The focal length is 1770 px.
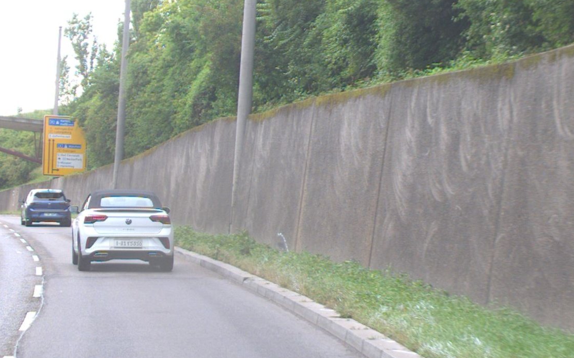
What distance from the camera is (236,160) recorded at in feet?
154

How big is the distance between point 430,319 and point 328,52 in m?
25.5

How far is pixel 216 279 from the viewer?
2990cm

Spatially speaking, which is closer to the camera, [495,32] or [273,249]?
[495,32]

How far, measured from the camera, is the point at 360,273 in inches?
995

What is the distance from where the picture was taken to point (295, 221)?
35.8 meters

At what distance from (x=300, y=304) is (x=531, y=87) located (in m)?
6.15

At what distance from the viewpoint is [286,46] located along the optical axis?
154 feet

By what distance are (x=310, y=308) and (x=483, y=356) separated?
8.35 meters

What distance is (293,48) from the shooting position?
46.8 metres

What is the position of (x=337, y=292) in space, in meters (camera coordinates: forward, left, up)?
(22.20, -0.64, -1.41)

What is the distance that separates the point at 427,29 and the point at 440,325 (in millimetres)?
15902

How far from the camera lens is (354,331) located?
724 inches

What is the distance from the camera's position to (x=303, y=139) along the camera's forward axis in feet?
118

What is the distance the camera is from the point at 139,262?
105 ft

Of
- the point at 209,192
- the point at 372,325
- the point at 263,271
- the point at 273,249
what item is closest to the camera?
the point at 372,325

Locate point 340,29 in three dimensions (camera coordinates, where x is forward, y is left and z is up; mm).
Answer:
(39822, -1194, 3343)

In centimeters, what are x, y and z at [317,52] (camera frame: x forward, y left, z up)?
(4021, -70, 286)

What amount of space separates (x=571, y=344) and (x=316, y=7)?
3068 cm

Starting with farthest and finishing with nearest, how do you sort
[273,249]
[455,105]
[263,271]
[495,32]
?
1. [273,249]
2. [263,271]
3. [495,32]
4. [455,105]

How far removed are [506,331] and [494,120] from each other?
5338 mm

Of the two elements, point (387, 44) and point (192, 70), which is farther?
point (192, 70)

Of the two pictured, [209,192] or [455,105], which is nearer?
[455,105]
